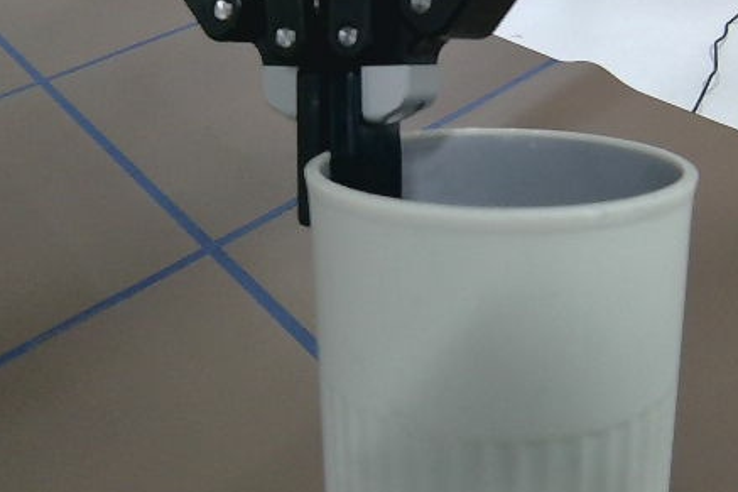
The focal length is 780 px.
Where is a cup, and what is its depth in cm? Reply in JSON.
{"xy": [500, 305], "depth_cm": 16.6}
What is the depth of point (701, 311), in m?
0.509
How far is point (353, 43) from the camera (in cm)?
20.1
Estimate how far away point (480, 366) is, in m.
0.170
